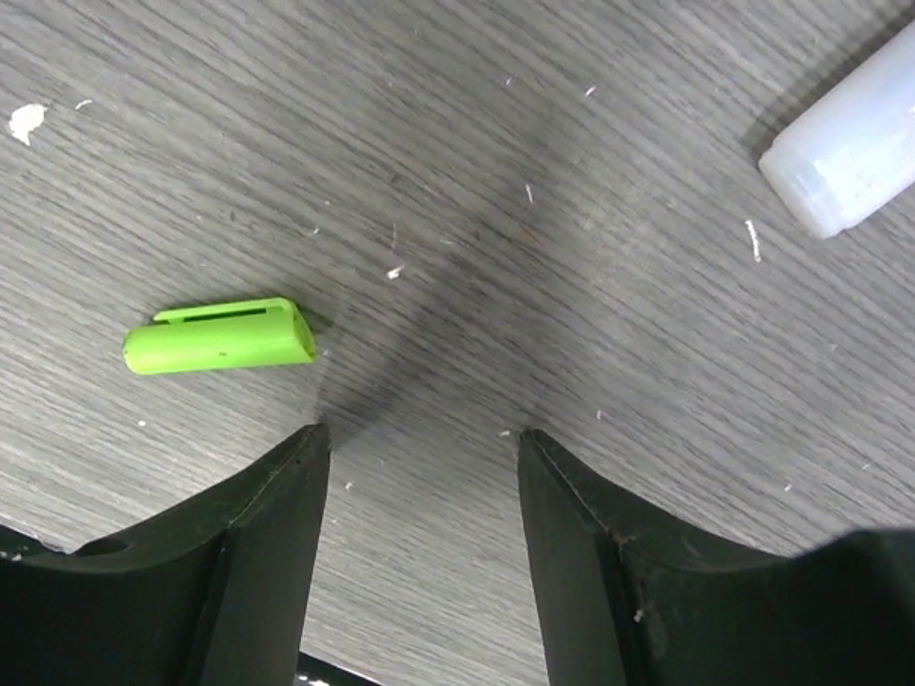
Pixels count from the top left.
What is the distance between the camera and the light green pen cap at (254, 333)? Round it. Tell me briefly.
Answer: The camera is 13 cm from the light green pen cap at (254, 333).
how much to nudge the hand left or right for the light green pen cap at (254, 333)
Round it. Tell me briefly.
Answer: Should be 4 cm left.
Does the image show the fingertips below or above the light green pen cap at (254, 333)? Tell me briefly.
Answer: The fingertips appear below the light green pen cap at (254, 333) in the image.
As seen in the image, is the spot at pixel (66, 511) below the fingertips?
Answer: Yes.
